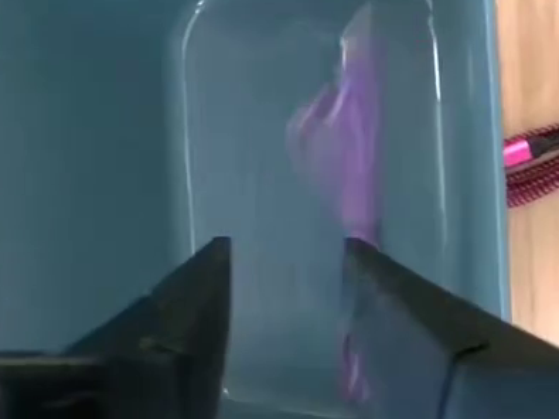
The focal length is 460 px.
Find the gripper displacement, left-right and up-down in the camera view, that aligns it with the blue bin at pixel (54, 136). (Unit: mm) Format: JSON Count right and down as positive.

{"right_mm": -107, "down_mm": -1}

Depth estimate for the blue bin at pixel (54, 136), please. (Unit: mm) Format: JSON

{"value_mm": 219}

